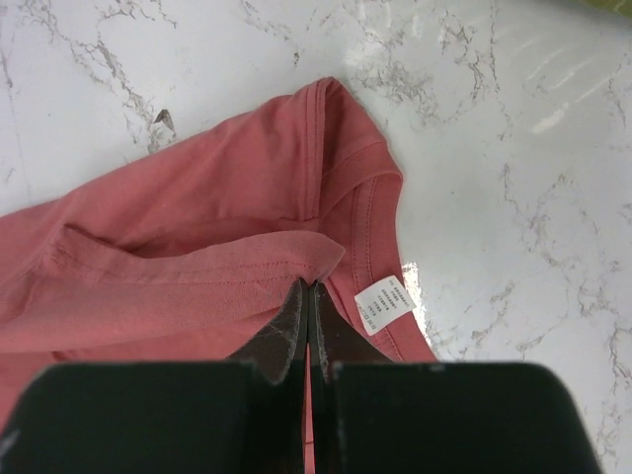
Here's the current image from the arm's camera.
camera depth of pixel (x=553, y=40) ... 22.2 cm.
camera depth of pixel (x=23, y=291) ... 25.4 cm.
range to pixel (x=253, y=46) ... 24.6 cm.
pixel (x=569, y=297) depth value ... 22.5 cm.
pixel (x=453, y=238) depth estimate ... 23.3 cm.
